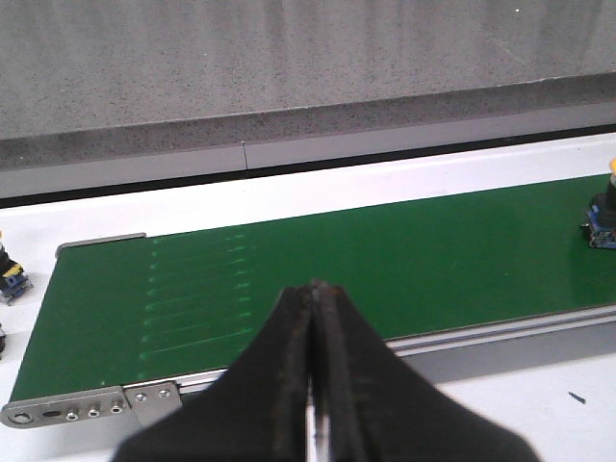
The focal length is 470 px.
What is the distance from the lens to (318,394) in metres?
0.10

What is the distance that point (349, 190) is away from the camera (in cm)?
58.5

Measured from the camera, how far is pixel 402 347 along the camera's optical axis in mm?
344

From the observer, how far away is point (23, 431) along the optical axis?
0.37 meters

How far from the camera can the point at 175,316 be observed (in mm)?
364

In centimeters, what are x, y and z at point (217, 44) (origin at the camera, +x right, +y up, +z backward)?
(-13.8, 24.8, -71.3)

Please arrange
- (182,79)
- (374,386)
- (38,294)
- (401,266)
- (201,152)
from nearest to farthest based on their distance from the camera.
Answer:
(374,386), (401,266), (38,294), (201,152), (182,79)

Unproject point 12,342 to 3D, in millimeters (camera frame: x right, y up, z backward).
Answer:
(-270, -121, -434)

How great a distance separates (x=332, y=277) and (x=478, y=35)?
0.50 meters

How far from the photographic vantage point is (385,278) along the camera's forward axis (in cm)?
38.4

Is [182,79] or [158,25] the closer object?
[182,79]

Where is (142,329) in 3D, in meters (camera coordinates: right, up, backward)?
(-0.124, -0.090, -0.356)

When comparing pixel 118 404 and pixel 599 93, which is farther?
pixel 599 93

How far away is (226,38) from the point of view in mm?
732

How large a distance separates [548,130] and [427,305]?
0.42 metres

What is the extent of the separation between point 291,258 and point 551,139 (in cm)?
46.4

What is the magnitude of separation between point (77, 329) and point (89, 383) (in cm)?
5.2

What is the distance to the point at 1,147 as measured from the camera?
533 mm

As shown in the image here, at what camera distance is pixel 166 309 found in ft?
1.21

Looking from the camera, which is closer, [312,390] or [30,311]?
[312,390]

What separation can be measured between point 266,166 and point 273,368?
548 millimetres

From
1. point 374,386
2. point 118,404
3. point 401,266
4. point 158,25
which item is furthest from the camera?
point 158,25

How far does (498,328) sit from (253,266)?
197 millimetres
